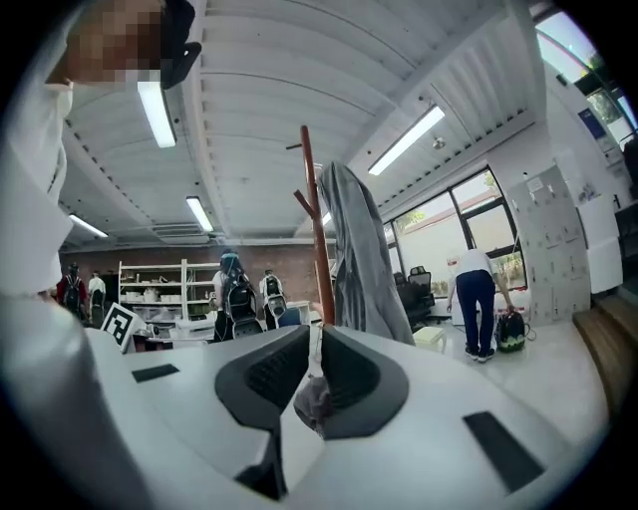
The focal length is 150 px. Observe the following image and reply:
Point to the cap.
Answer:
[311, 401]

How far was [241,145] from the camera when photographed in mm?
1579

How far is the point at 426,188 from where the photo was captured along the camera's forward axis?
2.685 meters

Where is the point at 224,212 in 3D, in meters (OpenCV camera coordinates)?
(-2.136, -0.909, 2.993)

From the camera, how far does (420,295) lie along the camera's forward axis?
8.185ft

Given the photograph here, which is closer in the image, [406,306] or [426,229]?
[406,306]

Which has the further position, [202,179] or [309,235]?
[309,235]

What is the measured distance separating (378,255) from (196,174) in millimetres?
2825

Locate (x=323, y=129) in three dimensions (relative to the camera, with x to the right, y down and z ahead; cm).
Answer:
(4.4, -153.7, 156.8)

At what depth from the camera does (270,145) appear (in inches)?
66.51

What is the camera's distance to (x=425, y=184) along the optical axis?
104.20 inches

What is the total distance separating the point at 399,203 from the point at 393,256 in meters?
1.417

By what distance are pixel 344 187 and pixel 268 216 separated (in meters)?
3.535

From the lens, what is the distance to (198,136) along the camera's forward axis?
1111mm

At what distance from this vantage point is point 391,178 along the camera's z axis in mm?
2689

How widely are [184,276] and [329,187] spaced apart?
13.843 ft

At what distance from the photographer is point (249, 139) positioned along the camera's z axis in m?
1.524

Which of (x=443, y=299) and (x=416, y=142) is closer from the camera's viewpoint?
(x=416, y=142)

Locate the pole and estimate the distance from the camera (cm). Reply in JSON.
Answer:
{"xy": [320, 245], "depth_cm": 40.3}
